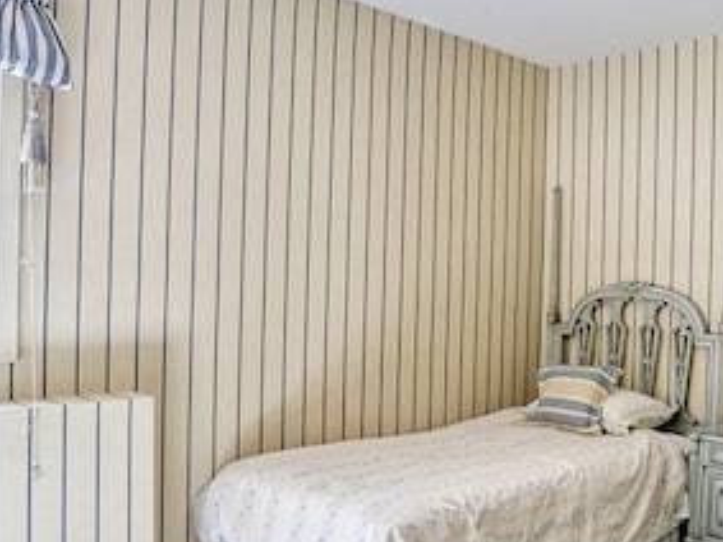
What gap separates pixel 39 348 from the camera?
9.25ft

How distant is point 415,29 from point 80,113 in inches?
63.0

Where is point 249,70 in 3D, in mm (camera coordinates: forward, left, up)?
(3306, 412, 769)

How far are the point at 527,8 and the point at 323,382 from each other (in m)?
1.82

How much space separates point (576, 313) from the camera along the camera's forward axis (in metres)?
4.17

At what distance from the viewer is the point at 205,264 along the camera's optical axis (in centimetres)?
319

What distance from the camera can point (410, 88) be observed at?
12.5 feet

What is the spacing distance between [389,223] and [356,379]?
71 centimetres

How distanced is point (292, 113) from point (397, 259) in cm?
80

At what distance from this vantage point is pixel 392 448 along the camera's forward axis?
326 cm

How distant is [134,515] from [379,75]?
6.73ft

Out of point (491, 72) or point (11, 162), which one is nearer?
point (11, 162)

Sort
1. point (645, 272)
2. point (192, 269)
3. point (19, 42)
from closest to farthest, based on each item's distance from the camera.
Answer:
point (19, 42)
point (192, 269)
point (645, 272)

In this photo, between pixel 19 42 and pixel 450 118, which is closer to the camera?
pixel 19 42

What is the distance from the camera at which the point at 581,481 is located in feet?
9.43

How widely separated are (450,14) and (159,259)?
167 cm

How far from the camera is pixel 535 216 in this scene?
435 centimetres

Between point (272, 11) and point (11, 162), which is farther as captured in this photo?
point (272, 11)

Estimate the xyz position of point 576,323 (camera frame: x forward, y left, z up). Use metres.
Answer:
(4.17, -1.12, -0.27)

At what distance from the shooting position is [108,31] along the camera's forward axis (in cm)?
298

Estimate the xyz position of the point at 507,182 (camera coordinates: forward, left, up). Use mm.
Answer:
(4221, -765, 456)

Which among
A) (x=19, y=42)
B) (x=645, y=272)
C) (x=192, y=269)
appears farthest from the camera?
(x=645, y=272)

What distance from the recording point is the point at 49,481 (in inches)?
105
